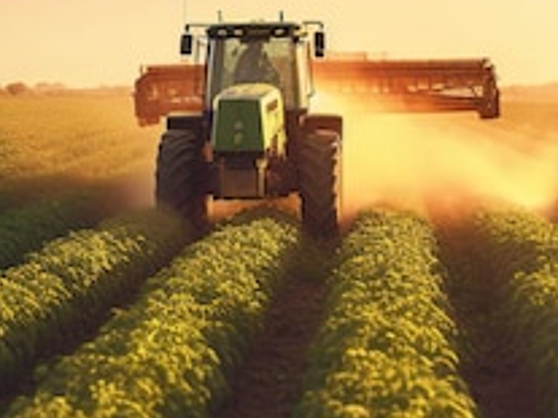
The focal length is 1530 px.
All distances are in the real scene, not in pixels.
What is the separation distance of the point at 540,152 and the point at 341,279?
37.7 metres

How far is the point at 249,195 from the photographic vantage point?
86.3 ft

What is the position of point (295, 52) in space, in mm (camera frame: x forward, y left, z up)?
(28294, -287, 2864)

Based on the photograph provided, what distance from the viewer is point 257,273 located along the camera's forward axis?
21278 millimetres

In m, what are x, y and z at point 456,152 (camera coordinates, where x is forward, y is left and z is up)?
(56.31, -6.43, 2.04)

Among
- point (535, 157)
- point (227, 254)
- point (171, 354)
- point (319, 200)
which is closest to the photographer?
point (171, 354)

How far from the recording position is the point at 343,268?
68.9 feet

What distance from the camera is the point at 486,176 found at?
44.5 meters

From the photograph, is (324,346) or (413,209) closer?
(324,346)

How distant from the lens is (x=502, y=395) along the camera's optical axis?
54.3 ft

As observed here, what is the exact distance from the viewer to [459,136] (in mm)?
69311

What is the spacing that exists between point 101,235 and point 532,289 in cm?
785

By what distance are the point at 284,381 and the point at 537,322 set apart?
298cm

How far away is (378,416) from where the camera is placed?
38.8 feet

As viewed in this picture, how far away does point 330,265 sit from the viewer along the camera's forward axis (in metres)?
25.2

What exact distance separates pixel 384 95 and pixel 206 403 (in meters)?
22.5

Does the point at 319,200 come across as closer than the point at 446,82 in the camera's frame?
Yes

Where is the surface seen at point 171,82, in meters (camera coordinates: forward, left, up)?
(34.09, 2.40, 2.82)

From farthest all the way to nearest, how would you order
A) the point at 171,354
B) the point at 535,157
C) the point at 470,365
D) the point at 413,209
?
the point at 535,157 → the point at 413,209 → the point at 470,365 → the point at 171,354

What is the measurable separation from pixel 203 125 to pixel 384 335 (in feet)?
43.8

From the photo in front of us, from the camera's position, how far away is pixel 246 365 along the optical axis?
17654 millimetres

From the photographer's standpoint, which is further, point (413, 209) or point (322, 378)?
point (413, 209)

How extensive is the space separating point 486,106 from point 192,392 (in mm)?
23101
